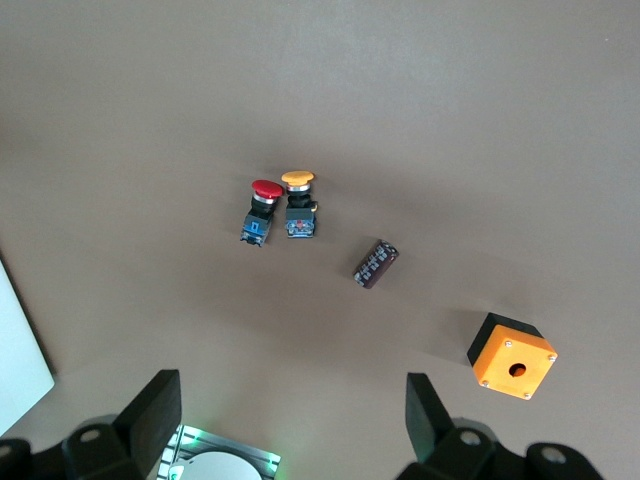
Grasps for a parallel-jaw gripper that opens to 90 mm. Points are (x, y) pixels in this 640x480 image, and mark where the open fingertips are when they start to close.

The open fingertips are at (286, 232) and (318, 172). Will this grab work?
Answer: Yes

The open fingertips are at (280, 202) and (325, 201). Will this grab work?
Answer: No

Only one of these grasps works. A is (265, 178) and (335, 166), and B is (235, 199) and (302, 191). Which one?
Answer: B

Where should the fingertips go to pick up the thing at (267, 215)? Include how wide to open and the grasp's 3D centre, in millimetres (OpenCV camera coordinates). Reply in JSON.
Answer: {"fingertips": [[244, 204], [282, 217]], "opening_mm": 51, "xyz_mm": [-76, -40, 498]}

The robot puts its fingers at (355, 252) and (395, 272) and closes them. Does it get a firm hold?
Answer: Yes

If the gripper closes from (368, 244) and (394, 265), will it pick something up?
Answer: Yes

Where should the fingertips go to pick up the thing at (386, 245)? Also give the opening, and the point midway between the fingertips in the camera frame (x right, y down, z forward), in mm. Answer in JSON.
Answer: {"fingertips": [[360, 251], [388, 272]], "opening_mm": 48, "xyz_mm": [69, 27, 511]}

